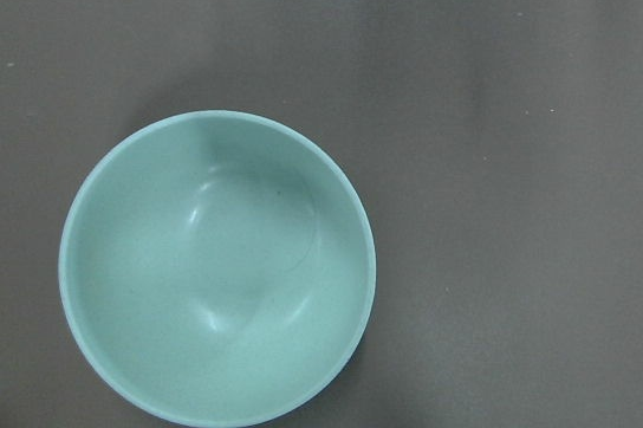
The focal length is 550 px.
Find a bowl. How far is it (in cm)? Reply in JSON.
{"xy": [216, 265], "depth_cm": 28.2}
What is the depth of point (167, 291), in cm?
27.5
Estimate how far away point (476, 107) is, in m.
0.29
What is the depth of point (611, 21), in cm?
28.7
